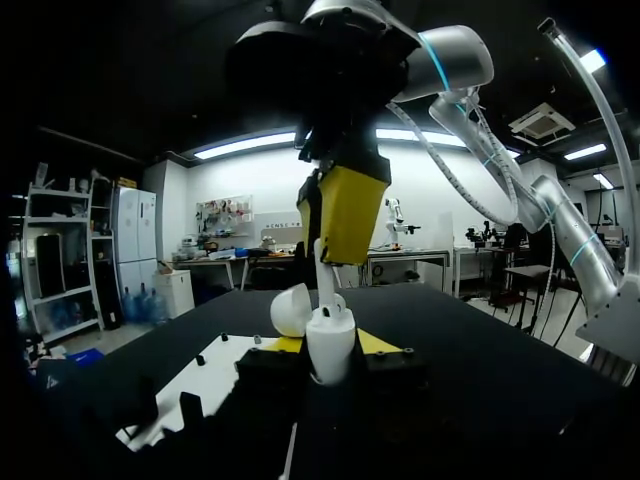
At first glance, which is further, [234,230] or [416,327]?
[234,230]

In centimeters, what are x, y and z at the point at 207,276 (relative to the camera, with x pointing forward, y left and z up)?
(302.5, 210.9, -40.8)

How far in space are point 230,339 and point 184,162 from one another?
4.228 metres

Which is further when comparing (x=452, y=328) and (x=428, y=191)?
(x=428, y=191)

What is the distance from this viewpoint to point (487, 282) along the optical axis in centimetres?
296.1

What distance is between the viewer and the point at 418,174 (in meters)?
3.035

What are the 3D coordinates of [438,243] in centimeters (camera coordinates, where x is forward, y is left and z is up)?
(283.5, -152.0, 12.3)

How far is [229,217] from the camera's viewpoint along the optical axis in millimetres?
3135

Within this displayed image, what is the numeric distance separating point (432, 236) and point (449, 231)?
0.469 metres

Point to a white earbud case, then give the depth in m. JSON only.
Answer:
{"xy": [330, 351], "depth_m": 0.096}

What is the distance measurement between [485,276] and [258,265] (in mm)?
3671

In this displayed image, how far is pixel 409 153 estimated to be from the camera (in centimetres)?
305.0

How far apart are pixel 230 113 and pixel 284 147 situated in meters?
1.174

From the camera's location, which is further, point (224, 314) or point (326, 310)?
point (224, 314)

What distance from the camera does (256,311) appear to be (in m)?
0.469

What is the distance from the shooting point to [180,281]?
214.7cm

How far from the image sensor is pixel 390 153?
306.8cm

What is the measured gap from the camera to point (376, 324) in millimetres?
374
